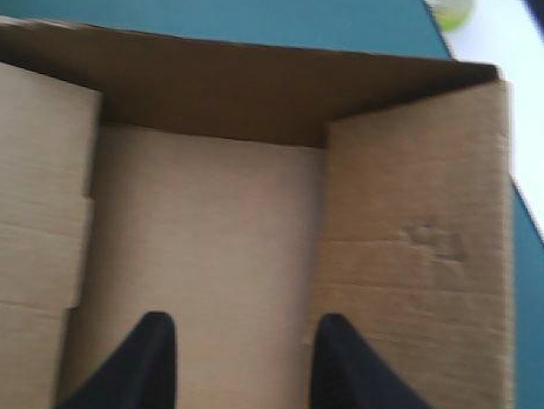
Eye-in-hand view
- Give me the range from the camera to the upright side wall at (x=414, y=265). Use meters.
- It's about 0.271 m away.
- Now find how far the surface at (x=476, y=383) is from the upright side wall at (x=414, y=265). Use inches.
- Somewhere around 2.3 in.
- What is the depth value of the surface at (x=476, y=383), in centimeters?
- Approximately 23.5 cm.
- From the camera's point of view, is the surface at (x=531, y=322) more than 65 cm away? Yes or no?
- no
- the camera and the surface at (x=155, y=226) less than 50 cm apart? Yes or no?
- yes
